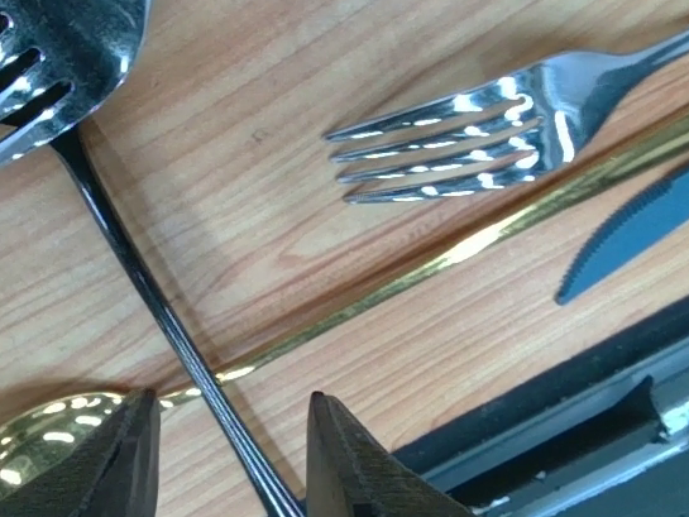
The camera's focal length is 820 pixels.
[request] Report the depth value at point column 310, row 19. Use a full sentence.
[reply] Point column 310, row 19 sits 15.5cm from the camera.
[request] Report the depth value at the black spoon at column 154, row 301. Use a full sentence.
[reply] The black spoon at column 154, row 301 sits 17.6cm from the camera.
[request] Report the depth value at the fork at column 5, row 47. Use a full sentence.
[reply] The fork at column 5, row 47 sits 12.9cm from the camera.
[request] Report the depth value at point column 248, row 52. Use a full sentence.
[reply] Point column 248, row 52 sits 15.5cm from the camera.
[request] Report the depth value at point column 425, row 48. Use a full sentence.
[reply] Point column 425, row 48 sits 16.5cm from the camera.
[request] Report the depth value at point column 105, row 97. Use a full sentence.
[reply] Point column 105, row 97 sits 14.0cm from the camera.
